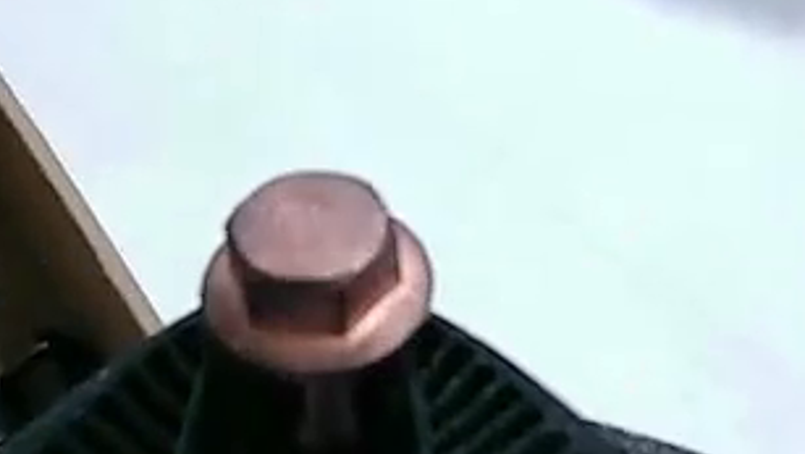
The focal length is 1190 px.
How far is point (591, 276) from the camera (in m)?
0.290
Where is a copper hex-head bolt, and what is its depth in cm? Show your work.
Pixel: (315, 284)
Opposite edges: (239, 206), (387, 355)
Apparent span = √((387 − 239)² + (355 − 206)²) = 210 px
True span ≈ 2.0 cm
Distance = focal length × true span ÷ apparent span = 1190 × 2.0 ÷ 210 = 11.3 cm
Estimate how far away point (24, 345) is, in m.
0.272
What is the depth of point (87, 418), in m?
0.107
